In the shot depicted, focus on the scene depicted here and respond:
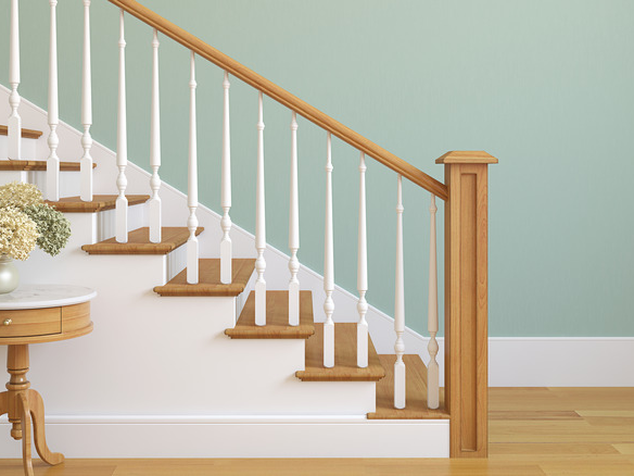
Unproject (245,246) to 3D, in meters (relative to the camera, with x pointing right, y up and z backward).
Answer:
(-0.35, -0.04, -3.51)

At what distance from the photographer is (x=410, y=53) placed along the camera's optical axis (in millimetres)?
3489

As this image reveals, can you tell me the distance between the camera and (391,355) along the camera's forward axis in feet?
10.3

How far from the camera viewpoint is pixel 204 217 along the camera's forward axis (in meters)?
3.48

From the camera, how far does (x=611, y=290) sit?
3.57 meters

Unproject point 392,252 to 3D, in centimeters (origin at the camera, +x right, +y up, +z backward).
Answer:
(37, -7, -352)

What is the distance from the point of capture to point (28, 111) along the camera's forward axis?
3.48 m

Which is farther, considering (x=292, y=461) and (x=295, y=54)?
(x=295, y=54)

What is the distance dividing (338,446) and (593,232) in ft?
6.00

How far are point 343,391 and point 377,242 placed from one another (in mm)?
1131

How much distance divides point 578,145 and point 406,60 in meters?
0.95

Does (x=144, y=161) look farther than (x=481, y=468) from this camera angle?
Yes

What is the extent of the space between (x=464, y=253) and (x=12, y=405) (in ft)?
5.22

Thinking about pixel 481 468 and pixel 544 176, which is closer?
pixel 481 468

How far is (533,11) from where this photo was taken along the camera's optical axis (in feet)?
11.4

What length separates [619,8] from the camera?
3497mm

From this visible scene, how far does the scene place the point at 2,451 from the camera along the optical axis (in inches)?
97.9

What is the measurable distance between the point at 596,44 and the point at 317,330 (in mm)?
1968

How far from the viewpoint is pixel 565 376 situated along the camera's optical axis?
356 cm

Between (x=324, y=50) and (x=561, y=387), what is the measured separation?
204 centimetres

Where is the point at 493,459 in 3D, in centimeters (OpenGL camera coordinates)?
(62, -78, -251)
